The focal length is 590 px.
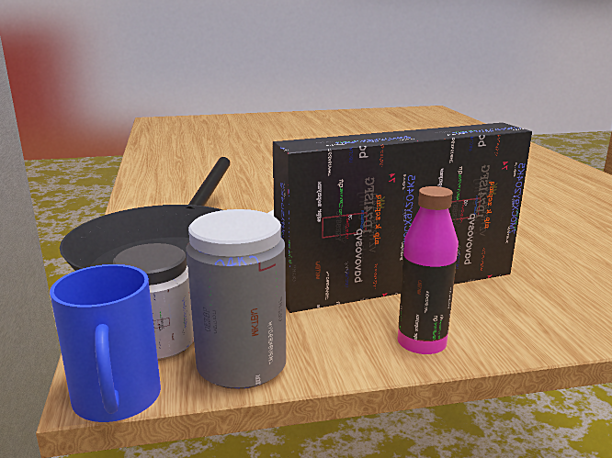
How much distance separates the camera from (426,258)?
0.544 m

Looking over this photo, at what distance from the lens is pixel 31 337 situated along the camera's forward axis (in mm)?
1632

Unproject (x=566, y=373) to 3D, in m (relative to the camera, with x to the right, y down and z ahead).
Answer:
(0.252, 0.140, 0.569)

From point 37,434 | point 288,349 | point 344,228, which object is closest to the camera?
point 37,434

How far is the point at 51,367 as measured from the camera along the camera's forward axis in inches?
71.74

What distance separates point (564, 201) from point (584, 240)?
18.1 centimetres

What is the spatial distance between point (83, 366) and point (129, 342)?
1.61 inches

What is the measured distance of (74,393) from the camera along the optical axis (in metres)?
0.484

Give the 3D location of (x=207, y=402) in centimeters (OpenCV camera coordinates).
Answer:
(-8.6, 15.2, 51.0)

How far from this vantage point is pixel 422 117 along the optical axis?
67.72 inches

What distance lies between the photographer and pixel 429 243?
541 mm

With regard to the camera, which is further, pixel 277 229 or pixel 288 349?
pixel 288 349

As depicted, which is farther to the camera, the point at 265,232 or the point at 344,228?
the point at 344,228

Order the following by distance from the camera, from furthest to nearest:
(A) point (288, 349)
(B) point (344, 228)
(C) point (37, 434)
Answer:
(B) point (344, 228) → (A) point (288, 349) → (C) point (37, 434)

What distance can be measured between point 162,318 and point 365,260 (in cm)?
23.8

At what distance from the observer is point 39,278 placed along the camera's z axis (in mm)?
1773

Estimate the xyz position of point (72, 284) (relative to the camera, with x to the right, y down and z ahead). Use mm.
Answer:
(-200, 47, 501)

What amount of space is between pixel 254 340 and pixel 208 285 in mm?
63

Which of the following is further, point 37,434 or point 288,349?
point 288,349

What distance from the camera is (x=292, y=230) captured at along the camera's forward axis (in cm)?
62.1

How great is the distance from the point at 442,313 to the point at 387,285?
0.417 feet

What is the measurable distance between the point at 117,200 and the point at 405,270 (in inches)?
24.73

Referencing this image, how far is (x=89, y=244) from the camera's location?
0.782 metres
